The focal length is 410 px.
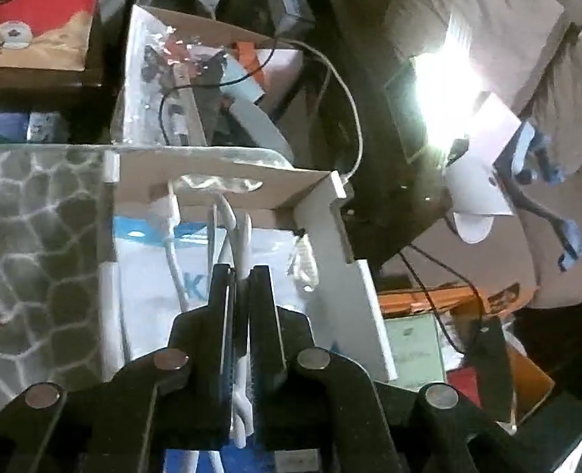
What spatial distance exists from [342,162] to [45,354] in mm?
495

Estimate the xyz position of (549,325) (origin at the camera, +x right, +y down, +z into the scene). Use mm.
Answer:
(1115, 418, 1509)

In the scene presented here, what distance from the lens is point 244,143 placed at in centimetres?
60.4

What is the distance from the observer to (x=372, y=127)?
0.592 m

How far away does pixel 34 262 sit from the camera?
249 millimetres

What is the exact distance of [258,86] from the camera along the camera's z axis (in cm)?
67.2

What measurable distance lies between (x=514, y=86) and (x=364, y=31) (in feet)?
1.719

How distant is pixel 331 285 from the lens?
1.082 ft

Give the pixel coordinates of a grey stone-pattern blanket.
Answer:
[8, 210]

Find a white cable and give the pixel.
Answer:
(241, 403)

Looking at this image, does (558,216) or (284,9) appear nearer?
(284,9)

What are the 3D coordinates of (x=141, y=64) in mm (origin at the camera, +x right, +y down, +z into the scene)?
(-221, -254, 552)

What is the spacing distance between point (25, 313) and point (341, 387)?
0.799 ft

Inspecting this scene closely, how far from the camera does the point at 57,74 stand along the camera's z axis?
0.530 metres

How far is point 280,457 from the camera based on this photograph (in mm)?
233

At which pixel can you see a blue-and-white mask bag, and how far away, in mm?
(148,277), 273 mm

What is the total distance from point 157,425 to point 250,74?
0.658 metres

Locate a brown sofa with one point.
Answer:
[510,23]

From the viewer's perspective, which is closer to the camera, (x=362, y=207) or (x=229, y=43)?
(x=362, y=207)

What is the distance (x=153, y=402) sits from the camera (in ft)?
0.221

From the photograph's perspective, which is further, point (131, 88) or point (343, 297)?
point (131, 88)

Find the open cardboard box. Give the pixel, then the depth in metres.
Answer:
[359,270], 0.306 metres
